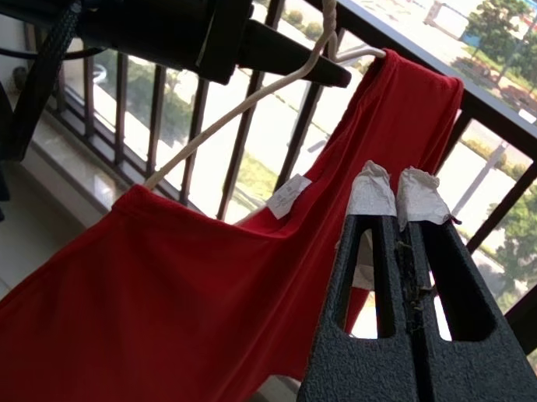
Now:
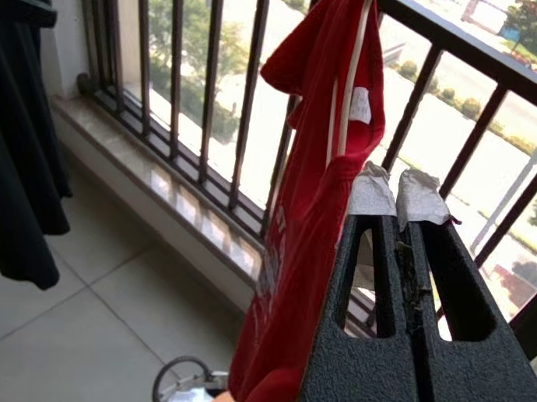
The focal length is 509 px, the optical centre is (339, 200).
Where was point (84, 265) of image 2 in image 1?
[16, 276]
